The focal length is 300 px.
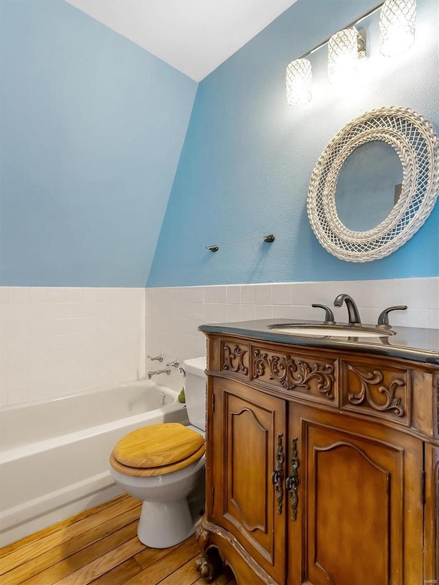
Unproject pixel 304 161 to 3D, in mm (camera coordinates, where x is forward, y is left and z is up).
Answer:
(1508, -423, 649)

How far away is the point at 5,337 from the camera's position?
2148 mm

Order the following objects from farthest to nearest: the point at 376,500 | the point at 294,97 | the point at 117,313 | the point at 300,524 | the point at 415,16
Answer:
the point at 117,313, the point at 294,97, the point at 415,16, the point at 300,524, the point at 376,500

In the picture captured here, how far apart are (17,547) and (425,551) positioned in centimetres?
179

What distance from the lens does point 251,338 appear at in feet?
3.38

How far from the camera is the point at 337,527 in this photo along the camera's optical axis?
2.60ft

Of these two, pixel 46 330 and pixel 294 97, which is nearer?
pixel 294 97

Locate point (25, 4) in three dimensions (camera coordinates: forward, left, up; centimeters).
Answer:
(141, 90, 133)

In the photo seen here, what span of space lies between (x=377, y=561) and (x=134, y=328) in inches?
95.7

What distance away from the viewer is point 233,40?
5.78 ft

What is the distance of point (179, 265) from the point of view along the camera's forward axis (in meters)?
2.44

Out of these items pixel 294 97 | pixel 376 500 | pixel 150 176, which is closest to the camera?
pixel 376 500

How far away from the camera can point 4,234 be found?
197 cm

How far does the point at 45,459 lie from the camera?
163 cm

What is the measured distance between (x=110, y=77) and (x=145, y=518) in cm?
239

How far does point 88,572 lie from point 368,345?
154 cm

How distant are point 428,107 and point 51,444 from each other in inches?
92.1

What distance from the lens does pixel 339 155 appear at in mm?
1328

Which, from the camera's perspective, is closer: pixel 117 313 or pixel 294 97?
pixel 294 97

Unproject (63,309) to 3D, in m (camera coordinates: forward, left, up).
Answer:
(2.41, 1.24, -0.14)

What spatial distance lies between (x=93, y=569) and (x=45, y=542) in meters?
0.35

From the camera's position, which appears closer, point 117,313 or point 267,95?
point 267,95

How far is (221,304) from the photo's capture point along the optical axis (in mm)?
2014
